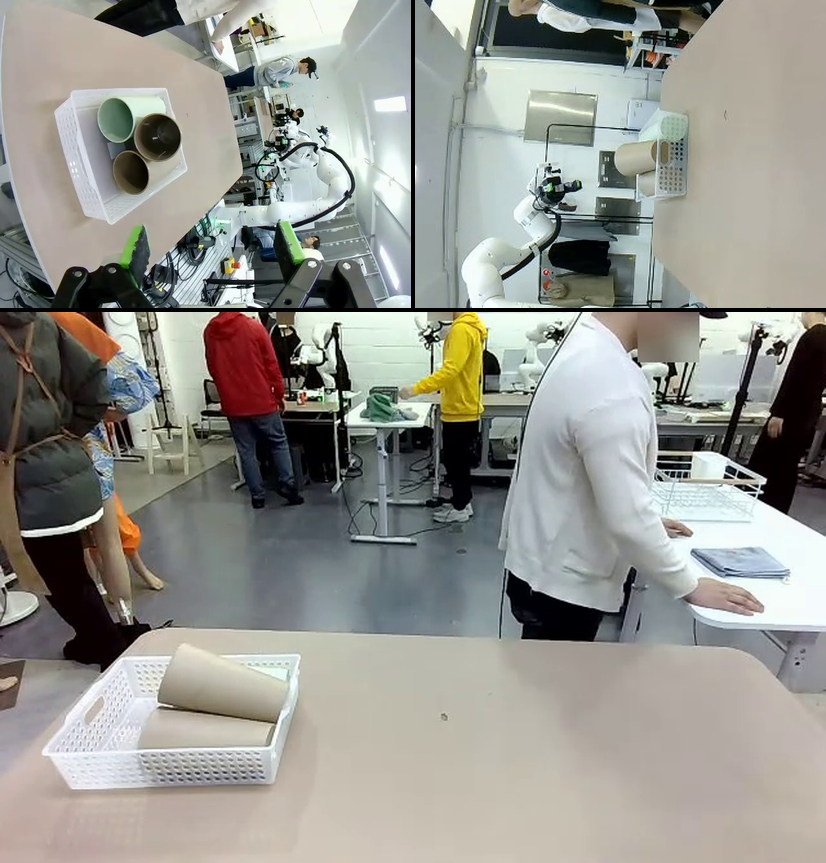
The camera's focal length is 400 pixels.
What distance is the basket located at (670, 168) from the camera at? Use a full sentence.
=> The distance from the camera to the basket located at (670, 168) comes out to 3.0 feet.
I'm checking: the spot at pixel (450, 69) further than 23 feet from the camera? True or false?
=> False
Does the camera see the spot at pixel (528, 116) from a shorter distance than the spot at pixel (768, 224)? True or false?
=> False
